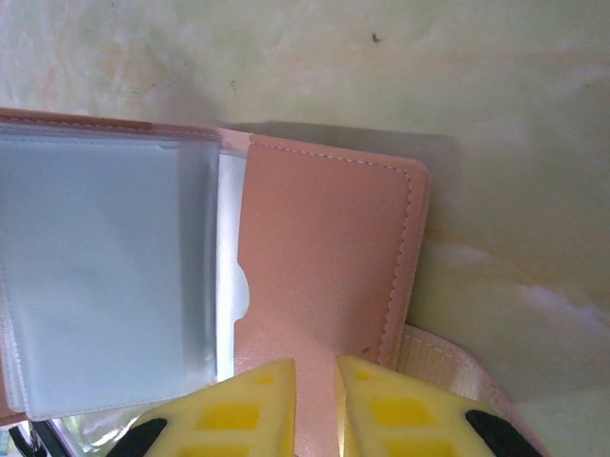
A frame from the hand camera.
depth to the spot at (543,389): 0.078 m.
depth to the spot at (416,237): 0.084 m.
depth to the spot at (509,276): 0.079 m.
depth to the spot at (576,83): 0.067 m.
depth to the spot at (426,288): 0.091 m.
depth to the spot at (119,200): 0.111 m.
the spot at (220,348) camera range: 0.141 m.
